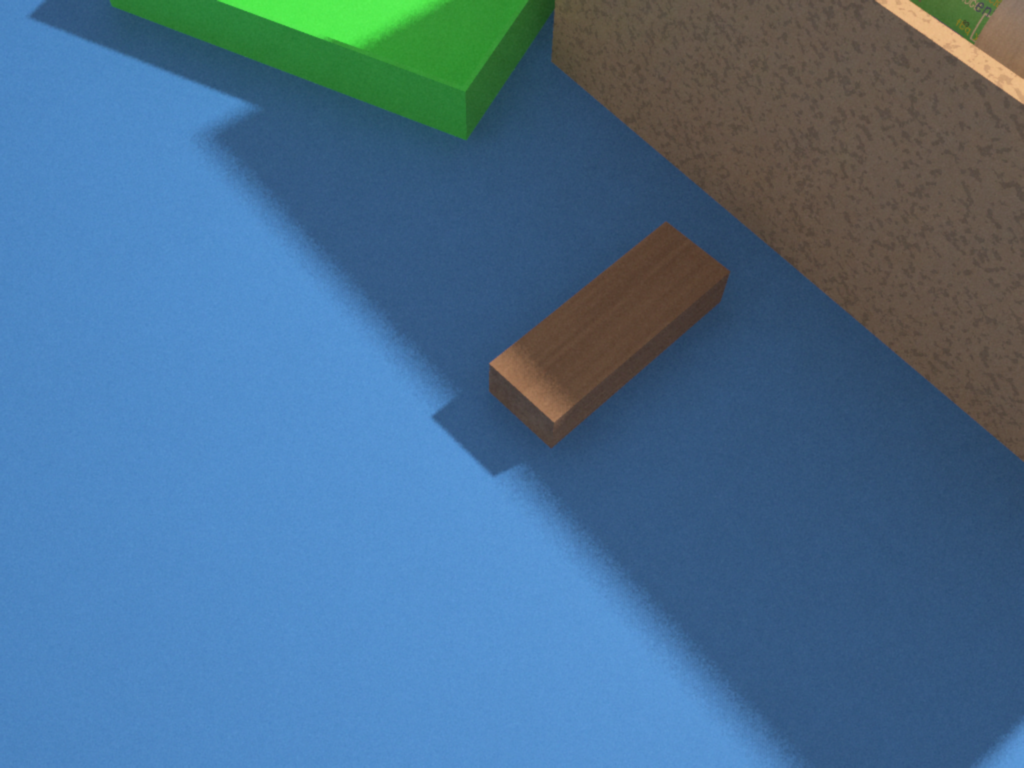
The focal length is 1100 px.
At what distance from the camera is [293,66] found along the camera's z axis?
45.4 cm

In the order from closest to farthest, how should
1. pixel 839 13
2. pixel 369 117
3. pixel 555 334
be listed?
pixel 839 13 → pixel 555 334 → pixel 369 117

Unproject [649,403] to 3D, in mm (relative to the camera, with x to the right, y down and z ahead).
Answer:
(48, 7, 384)

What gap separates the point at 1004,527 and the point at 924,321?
0.073 meters

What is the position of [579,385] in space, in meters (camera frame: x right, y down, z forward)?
(0.022, 0.001, 0.365)

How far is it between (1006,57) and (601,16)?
16.0cm

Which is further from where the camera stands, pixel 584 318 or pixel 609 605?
pixel 584 318

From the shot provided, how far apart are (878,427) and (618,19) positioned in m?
0.178

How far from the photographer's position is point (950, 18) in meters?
0.439

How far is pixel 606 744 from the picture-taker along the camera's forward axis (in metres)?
0.325

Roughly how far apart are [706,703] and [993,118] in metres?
0.188

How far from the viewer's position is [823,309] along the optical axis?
0.405m

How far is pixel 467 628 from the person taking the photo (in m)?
0.342

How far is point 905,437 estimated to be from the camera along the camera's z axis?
0.379 meters

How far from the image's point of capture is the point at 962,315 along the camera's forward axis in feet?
1.175

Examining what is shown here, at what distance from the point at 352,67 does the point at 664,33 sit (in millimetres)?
126

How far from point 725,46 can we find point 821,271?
8.9 centimetres

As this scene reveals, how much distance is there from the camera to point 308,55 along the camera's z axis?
1.457 feet

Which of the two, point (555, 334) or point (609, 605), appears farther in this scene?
point (555, 334)

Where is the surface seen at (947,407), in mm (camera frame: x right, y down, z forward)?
(153, 8, 385)

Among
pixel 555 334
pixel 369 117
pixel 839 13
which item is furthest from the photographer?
pixel 369 117

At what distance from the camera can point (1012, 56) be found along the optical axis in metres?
0.430
